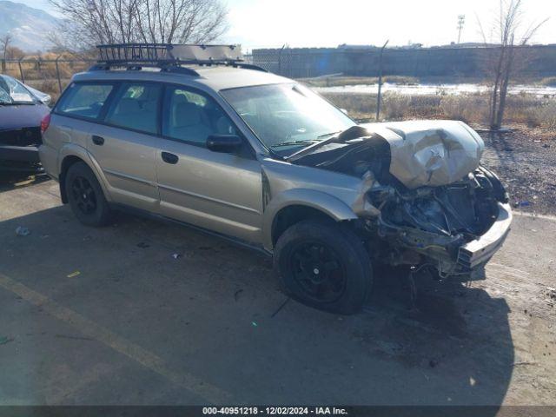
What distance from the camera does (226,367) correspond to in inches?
125

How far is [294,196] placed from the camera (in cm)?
377

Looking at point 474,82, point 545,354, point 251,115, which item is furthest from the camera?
point 474,82

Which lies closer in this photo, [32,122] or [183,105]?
[183,105]

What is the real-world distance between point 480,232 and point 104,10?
12.3 m

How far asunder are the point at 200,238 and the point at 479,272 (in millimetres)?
3014

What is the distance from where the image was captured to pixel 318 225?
145 inches

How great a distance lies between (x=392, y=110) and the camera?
13.9m

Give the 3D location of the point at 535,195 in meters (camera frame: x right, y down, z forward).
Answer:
(3.65, -0.18, 6.64)

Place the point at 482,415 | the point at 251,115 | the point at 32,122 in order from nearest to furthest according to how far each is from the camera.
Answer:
1. the point at 482,415
2. the point at 251,115
3. the point at 32,122

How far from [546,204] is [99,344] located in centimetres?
579

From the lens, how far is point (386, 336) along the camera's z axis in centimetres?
351

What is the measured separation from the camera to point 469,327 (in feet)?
11.8

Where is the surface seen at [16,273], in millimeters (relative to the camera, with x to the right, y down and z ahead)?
(-2544, 631, 4559)

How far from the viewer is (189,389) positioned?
296cm

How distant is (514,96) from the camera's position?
662 inches

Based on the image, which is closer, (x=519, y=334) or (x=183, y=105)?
(x=519, y=334)

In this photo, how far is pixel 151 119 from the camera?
4.78 m

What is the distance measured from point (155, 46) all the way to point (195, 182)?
77.1 inches

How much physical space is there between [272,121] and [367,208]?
4.64 feet

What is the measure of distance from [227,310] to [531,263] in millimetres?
3064

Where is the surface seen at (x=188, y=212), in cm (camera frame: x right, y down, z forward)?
(-89, 4, 462)
